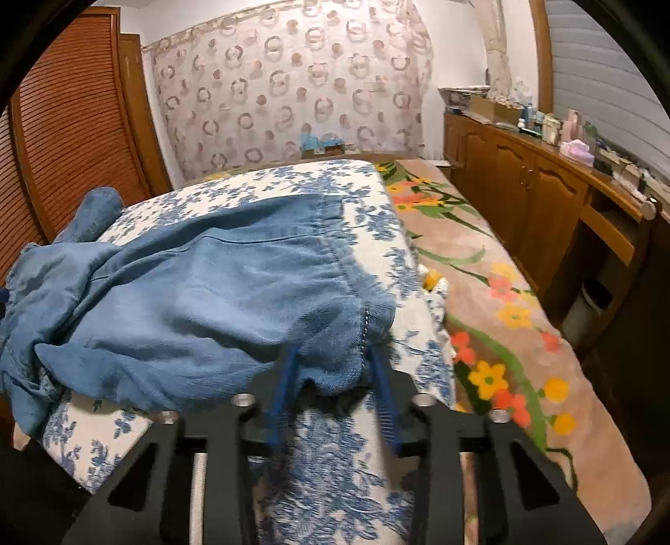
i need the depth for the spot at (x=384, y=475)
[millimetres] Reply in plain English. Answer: The depth is 97 mm.
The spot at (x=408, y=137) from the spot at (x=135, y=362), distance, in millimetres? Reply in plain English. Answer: The distance is about 2123 mm.
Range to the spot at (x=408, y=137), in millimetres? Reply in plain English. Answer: About 1728 mm from the camera.
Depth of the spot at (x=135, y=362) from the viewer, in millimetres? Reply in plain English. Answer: About 129 mm from the camera.
